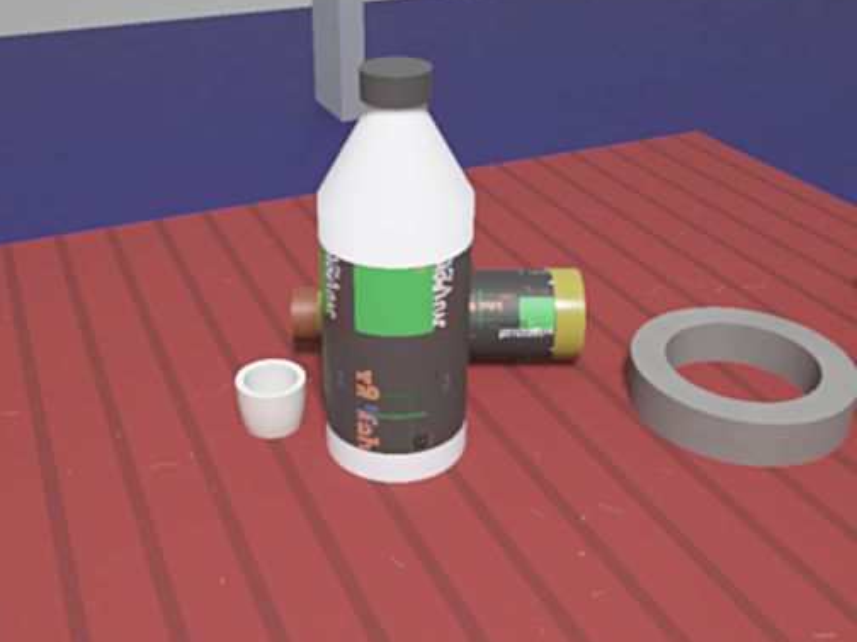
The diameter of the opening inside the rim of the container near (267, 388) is 3 centimetres.
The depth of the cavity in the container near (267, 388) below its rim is 2 centimetres.
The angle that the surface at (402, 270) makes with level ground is 89°.
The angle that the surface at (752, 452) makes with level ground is 90°.
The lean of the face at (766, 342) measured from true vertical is 0°.
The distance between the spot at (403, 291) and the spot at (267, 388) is 13 centimetres.
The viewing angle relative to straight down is 60°.
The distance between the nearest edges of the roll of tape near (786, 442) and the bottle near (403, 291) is 9 centimetres.
